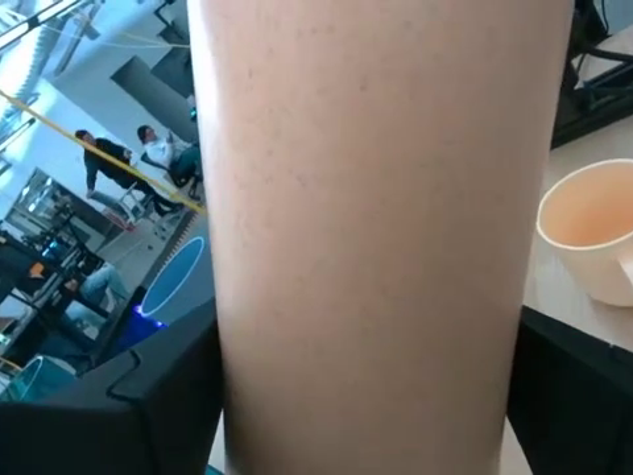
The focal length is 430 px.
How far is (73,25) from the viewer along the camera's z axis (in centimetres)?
414.2

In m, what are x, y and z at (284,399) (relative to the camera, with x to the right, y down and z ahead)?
(-0.005, 0.027, 0.072)

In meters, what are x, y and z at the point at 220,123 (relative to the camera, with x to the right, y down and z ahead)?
(-0.015, -0.018, 0.067)

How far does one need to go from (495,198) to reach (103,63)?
5.08 metres

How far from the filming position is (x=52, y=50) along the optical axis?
13.524ft

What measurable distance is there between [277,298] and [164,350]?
0.02 metres

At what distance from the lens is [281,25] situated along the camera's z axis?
0.06 metres

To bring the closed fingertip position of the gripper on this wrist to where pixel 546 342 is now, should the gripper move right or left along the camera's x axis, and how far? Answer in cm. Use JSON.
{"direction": "right", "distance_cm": 3.2}

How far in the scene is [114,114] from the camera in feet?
14.36

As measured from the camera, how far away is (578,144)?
0.49 meters

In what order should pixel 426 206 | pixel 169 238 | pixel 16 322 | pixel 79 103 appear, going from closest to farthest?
1. pixel 426 206
2. pixel 16 322
3. pixel 169 238
4. pixel 79 103

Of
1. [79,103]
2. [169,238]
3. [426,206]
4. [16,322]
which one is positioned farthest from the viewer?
[79,103]

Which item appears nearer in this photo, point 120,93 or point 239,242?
point 239,242

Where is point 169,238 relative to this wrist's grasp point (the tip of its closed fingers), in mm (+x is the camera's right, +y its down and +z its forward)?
(-1320, -13, 3700)

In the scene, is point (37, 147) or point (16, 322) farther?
point (37, 147)

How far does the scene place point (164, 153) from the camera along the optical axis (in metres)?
4.41

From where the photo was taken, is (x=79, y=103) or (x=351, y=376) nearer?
(x=351, y=376)

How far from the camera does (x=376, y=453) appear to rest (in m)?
0.07

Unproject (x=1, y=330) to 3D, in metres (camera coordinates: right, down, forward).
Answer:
(-2.229, 0.660, 3.006)

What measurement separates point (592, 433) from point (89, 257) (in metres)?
3.99

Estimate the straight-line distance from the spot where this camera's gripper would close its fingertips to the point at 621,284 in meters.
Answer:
0.29

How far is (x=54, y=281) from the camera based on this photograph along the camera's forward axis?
3286 mm

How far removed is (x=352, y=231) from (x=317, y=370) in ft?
0.08

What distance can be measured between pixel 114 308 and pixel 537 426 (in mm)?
3588

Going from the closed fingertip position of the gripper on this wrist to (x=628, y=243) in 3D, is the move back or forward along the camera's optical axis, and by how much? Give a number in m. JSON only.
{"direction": "forward", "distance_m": 0.168}

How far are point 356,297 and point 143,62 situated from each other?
5045mm

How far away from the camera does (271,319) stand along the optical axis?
0.07 meters
